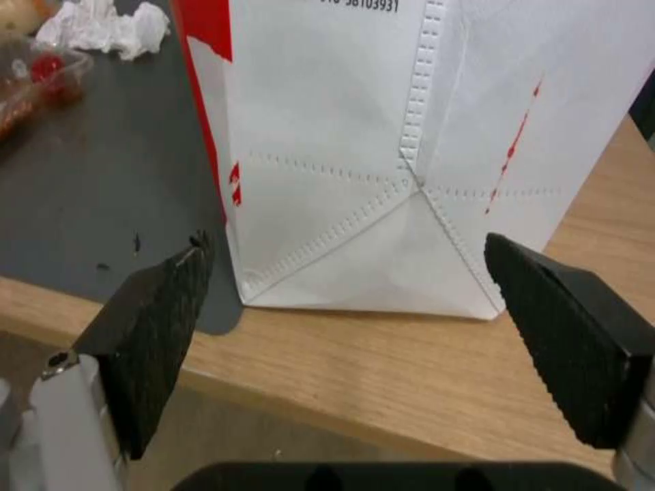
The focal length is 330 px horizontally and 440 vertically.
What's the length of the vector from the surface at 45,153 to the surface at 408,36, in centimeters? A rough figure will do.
Looks like 35 centimeters.
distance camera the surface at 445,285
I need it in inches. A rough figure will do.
About 9 inches from the camera.
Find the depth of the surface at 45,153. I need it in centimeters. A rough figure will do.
Depth: 32 centimeters.
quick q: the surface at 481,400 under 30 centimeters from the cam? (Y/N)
Y.
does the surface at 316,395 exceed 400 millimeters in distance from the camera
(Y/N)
N.
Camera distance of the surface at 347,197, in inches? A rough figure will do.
It's 7 inches away.
